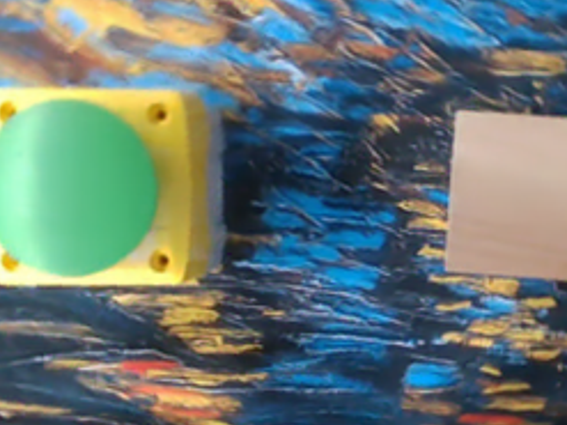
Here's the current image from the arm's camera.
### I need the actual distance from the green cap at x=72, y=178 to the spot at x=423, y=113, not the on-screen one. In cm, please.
approx. 14.6 cm

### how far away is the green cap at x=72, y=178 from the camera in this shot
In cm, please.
approx. 36.3 cm

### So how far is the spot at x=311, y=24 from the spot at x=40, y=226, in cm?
approx. 14.2 cm

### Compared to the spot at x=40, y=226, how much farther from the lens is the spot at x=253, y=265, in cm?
approx. 7.6 cm

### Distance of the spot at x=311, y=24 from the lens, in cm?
approx. 43.3 cm

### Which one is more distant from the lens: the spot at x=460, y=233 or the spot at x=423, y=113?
the spot at x=423, y=113

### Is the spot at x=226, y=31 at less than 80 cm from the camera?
yes

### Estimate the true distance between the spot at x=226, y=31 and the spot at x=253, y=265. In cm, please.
approx. 9.7 cm

